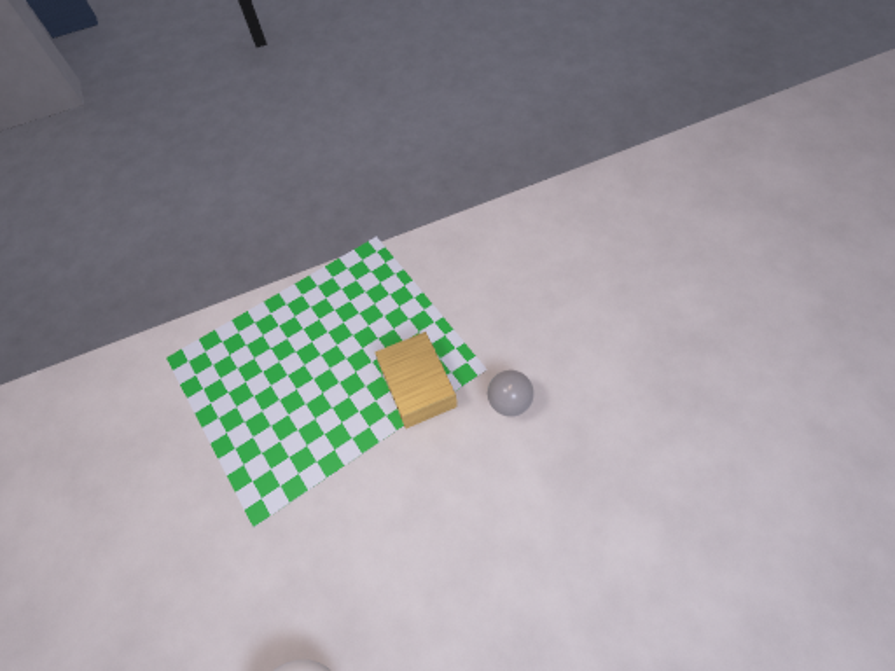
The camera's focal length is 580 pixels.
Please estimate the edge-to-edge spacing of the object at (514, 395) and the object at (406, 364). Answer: Roughly 1.1 inches.
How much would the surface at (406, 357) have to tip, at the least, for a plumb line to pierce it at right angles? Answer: Roughly 0 degrees.
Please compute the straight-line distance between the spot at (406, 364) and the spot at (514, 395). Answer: Roughly 4.1 inches.
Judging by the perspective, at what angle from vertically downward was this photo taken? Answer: Roughly 29 degrees.
